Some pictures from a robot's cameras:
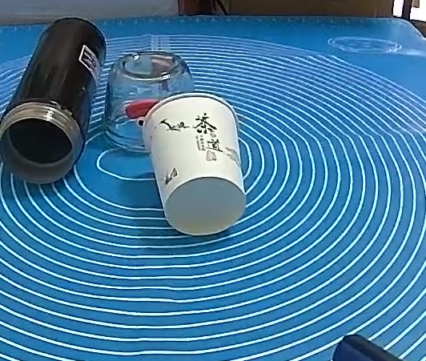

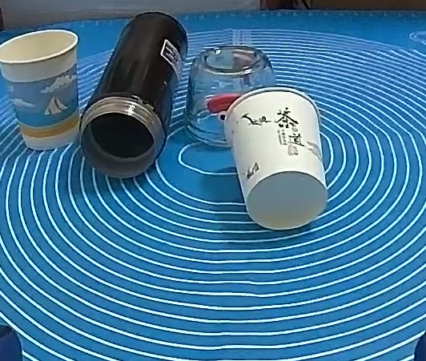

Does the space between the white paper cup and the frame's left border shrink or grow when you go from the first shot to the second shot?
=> Grow.
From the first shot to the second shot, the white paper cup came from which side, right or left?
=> Left.
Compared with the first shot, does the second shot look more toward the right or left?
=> Left.
